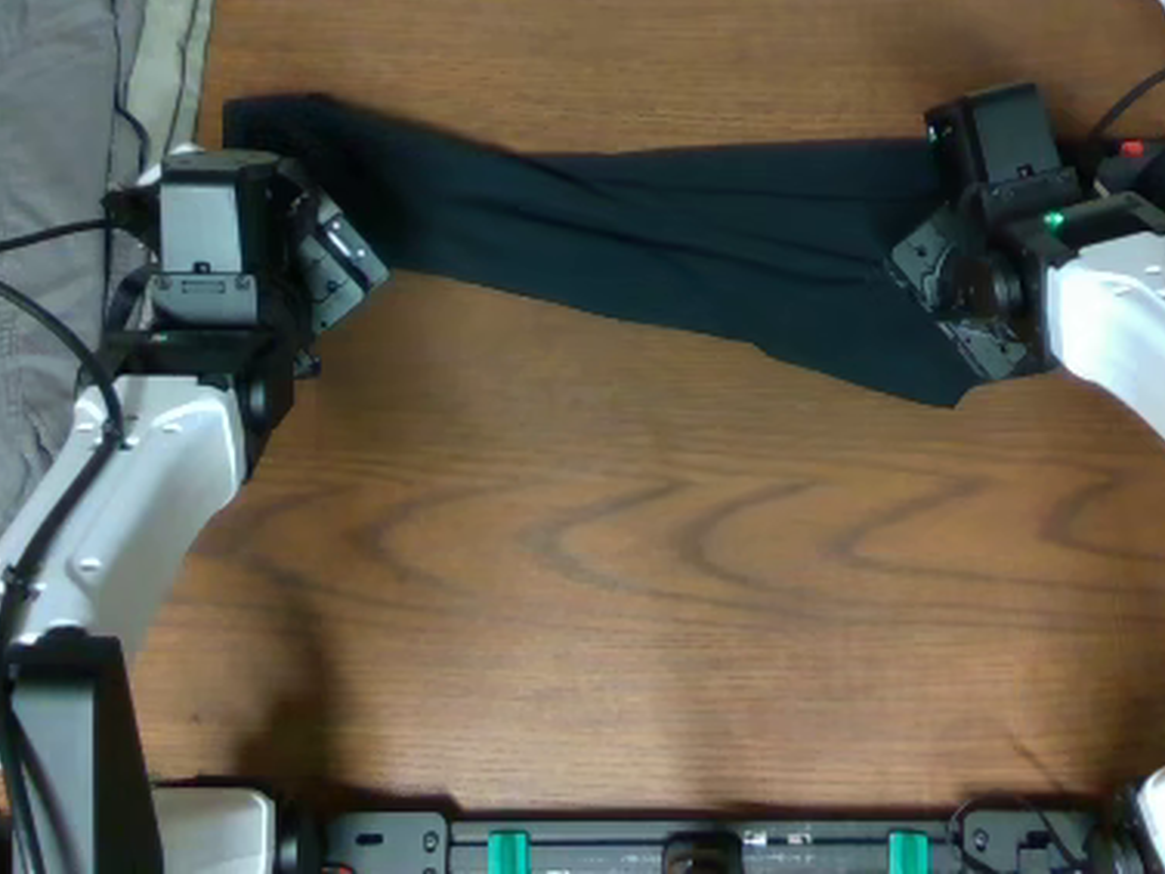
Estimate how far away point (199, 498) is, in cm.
58.6
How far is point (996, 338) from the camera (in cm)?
83.5
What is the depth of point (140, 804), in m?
0.469
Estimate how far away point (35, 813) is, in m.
0.430
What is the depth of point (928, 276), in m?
0.836
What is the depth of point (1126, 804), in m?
0.702
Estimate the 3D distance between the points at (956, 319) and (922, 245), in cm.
4.8
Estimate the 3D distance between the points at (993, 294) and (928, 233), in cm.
17.6
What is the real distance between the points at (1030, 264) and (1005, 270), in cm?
1.8
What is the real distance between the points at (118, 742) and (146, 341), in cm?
23.3
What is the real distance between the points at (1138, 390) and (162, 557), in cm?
40.2
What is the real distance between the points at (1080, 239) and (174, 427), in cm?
40.6
